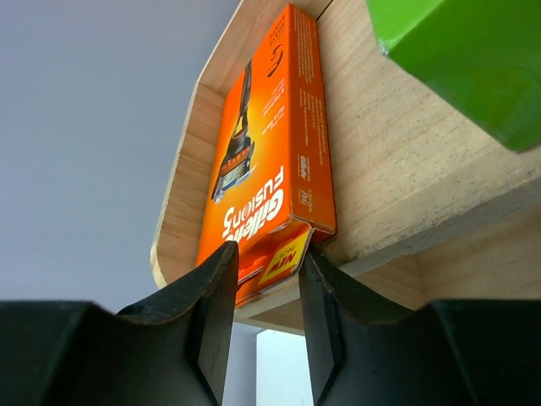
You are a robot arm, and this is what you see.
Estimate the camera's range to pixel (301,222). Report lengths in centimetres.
13.8 centimetres
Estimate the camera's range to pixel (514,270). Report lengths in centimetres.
27.2 centimetres
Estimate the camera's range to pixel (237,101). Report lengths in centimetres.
26.1 centimetres
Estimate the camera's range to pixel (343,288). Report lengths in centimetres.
8.9 centimetres
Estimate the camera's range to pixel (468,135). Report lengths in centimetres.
10.7 centimetres
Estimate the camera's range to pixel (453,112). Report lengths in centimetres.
11.5 centimetres
